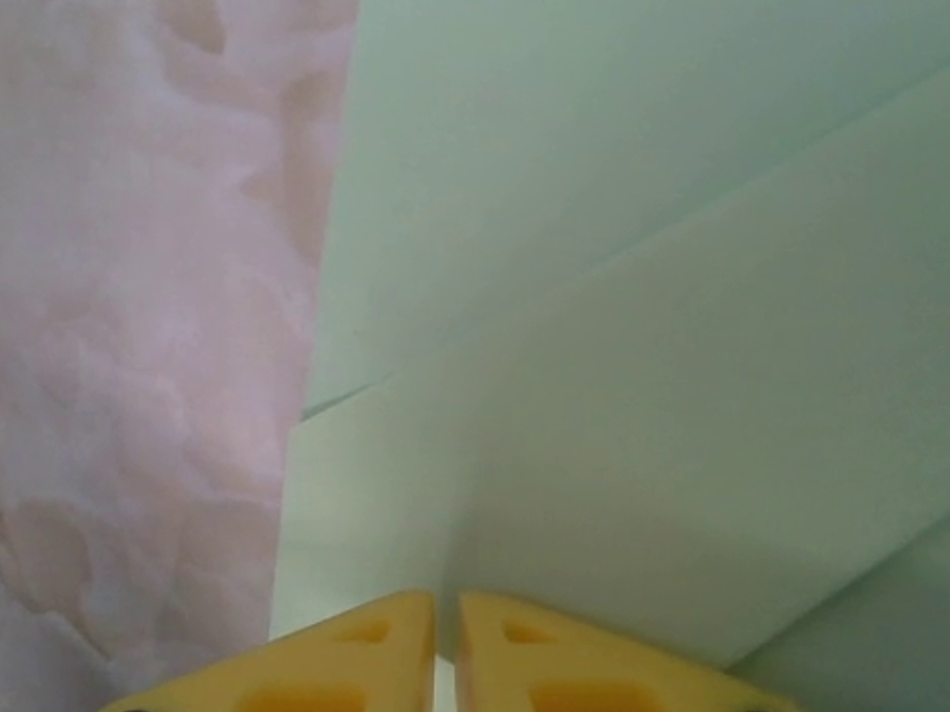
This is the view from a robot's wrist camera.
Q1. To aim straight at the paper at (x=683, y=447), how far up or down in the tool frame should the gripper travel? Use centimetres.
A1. up 3.1 cm

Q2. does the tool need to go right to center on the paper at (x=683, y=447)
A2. yes

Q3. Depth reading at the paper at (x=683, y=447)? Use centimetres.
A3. about 7.3 cm

